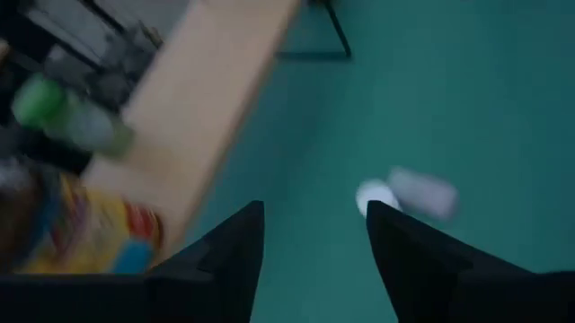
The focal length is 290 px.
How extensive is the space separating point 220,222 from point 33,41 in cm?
279.5

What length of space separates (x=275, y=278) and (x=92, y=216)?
0.216 metres

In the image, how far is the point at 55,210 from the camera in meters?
0.183

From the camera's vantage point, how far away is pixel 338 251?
32.9 centimetres

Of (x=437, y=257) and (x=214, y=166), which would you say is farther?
(x=214, y=166)

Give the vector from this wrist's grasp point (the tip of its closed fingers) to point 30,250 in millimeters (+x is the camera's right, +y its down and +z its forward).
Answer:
(-163, 32, 60)

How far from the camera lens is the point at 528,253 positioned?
0.253 meters

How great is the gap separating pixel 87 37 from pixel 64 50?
1.213 ft

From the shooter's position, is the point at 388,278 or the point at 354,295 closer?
the point at 388,278

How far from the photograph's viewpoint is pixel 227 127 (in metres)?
0.273

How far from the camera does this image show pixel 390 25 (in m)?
0.427

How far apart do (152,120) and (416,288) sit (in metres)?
0.340

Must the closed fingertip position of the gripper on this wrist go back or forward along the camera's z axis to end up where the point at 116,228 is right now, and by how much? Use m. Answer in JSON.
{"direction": "forward", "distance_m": 0.100}

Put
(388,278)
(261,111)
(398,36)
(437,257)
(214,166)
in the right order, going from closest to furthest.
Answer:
(437,257), (388,278), (214,166), (398,36), (261,111)

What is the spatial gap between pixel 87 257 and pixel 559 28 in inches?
19.60

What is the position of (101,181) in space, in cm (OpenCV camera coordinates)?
(-21.7, 2.1, 33.1)

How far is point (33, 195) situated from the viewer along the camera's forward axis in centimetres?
18.0

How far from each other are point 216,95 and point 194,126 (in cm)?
4.0

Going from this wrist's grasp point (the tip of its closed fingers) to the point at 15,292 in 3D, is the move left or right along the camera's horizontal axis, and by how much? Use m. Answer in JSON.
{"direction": "left", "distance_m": 0.044}

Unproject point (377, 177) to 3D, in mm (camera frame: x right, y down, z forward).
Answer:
(104, 16, 344)

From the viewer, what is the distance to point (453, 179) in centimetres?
30.5

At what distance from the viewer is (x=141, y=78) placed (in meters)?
2.454

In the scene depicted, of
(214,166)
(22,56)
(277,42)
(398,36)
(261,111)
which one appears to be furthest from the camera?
(22,56)

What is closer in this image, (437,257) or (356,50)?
(437,257)

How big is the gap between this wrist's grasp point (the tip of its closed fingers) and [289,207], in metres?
0.274

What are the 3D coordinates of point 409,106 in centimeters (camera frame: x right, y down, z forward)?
(14.9, -7.2, 36.2)

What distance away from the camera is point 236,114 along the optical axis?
0.910 feet
